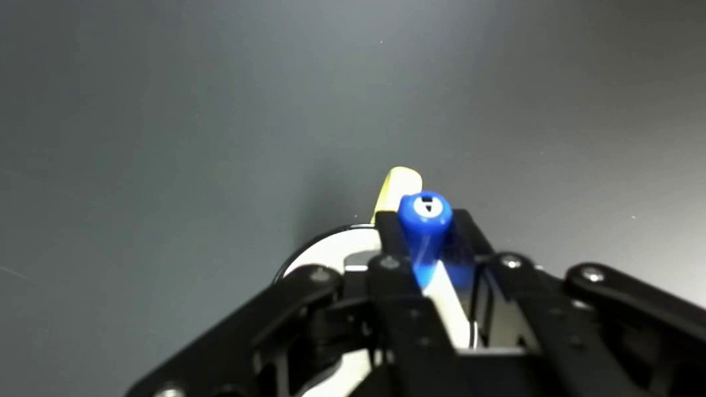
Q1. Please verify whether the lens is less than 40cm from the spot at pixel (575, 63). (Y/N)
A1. Y

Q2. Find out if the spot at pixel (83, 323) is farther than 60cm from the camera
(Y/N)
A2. N

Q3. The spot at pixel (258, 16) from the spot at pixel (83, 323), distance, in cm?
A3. Just about 22.5cm.

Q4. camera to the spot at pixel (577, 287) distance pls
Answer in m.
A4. Estimated at 0.120m.

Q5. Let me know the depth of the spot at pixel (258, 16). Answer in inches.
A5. About 12.2in.

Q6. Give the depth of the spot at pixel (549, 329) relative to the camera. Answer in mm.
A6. That's 95mm.

